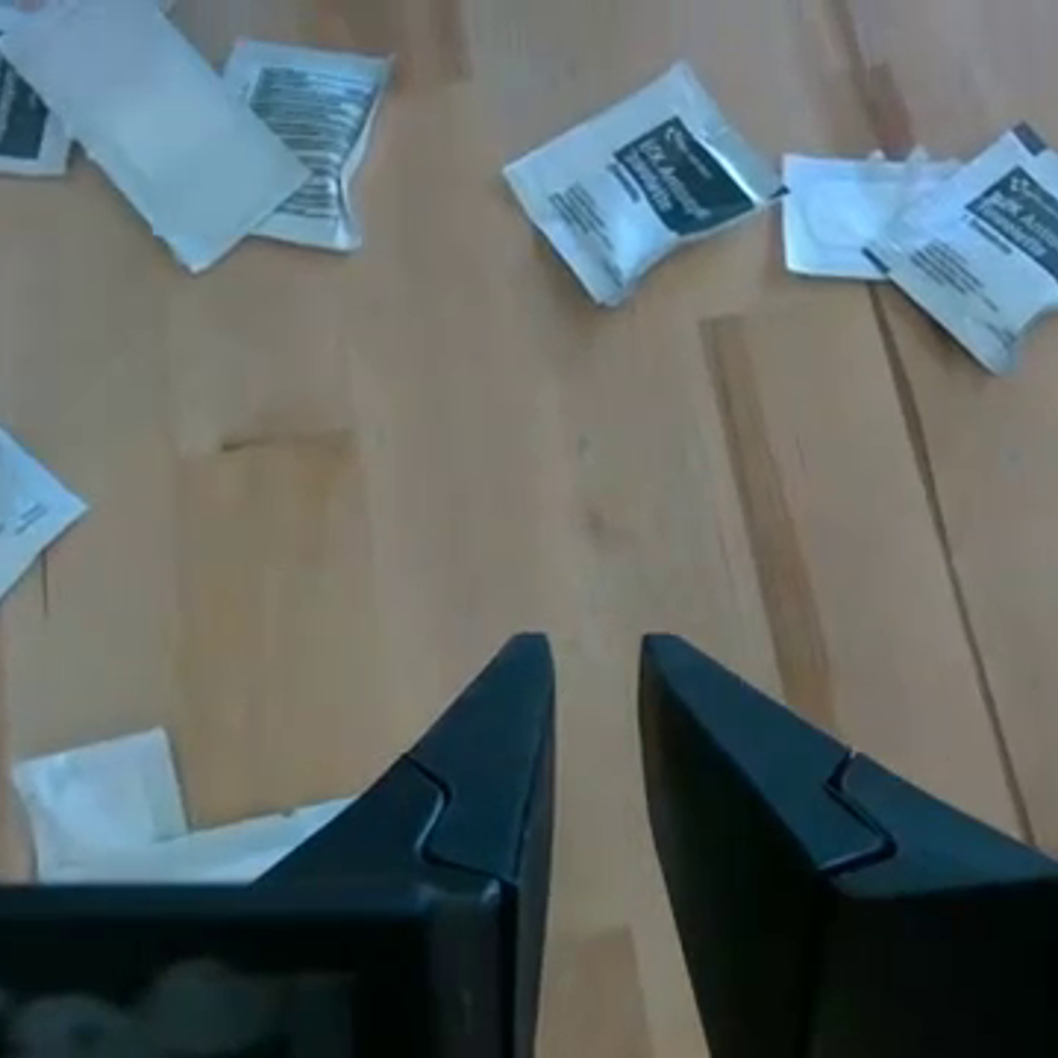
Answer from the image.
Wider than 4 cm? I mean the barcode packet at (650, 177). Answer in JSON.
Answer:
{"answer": true}
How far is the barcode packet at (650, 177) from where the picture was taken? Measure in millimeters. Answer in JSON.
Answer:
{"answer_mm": 245}
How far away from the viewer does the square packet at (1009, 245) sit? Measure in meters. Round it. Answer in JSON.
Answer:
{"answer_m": 0.23}
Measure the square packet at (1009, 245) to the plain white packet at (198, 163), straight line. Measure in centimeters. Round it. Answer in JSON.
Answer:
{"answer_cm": 21}
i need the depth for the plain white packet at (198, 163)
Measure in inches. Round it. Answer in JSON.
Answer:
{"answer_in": 10}
